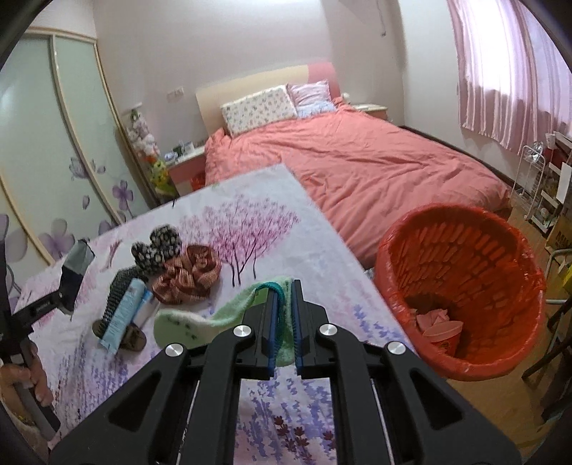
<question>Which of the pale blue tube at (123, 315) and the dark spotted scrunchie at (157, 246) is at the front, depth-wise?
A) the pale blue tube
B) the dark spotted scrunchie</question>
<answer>A</answer>
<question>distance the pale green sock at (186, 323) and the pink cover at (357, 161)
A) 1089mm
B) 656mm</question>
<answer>A</answer>
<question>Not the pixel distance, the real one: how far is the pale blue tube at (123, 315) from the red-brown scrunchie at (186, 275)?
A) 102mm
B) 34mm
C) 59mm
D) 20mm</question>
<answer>A</answer>
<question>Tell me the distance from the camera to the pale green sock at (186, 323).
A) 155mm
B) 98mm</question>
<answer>B</answer>
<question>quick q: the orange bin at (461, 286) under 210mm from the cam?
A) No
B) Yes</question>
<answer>A</answer>
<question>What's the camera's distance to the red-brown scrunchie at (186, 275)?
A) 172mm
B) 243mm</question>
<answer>B</answer>
